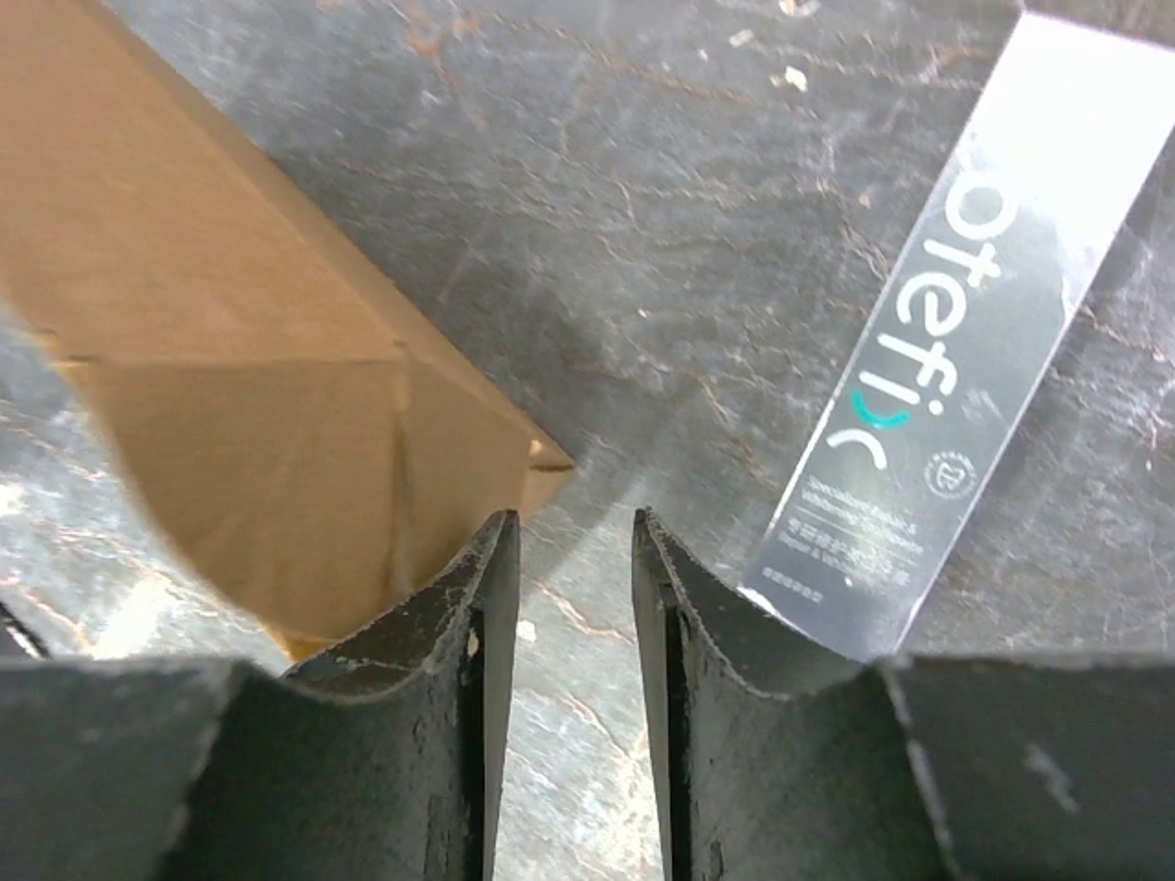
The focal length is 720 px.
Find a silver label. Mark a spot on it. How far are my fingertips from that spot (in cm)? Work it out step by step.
Where the fingertips would meet: pixel (573, 529), depth ≈ 14.9 cm
Silver label: pixel (1067, 133), depth ≈ 17.5 cm
Ahead = object depth − fingertip depth = 17.5 − 14.9 = 2.6 cm
Right of the fingertips ≈ 12.1 cm
Down from the fingertips ≈ -9.4 cm
Distance = √(ahead² + right² + down²) = √(2.6² + 12.1² + (-9.4)²) = 15.5 cm
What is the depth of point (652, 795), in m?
0.236
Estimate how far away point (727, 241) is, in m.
0.234
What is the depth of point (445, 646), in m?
0.083
